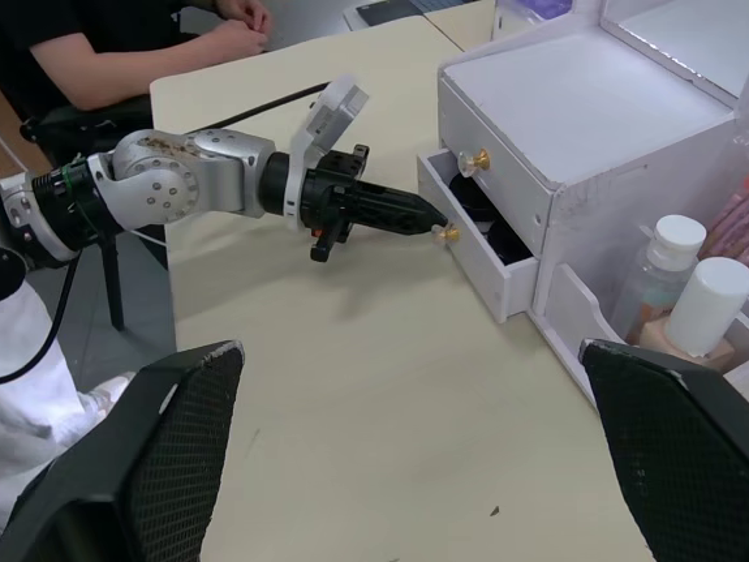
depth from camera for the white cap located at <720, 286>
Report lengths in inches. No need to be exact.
About 9 inches
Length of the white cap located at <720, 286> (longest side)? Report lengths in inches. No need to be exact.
About 2 inches
